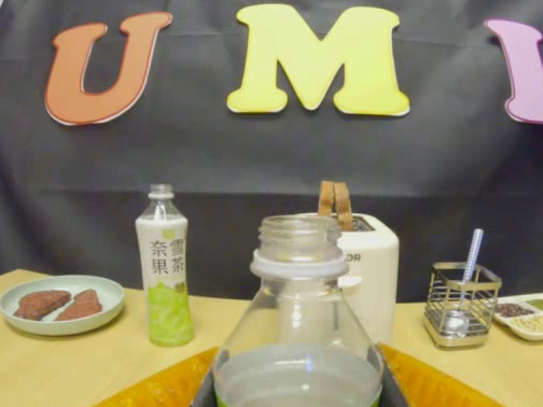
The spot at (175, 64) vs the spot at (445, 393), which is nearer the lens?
The spot at (445, 393).
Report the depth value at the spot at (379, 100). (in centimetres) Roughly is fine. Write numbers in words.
Fifty-seven centimetres.
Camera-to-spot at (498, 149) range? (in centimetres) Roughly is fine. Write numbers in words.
Fifty-four centimetres.
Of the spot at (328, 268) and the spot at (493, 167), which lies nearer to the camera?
The spot at (328, 268).
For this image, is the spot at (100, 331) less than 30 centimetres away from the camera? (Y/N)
N.
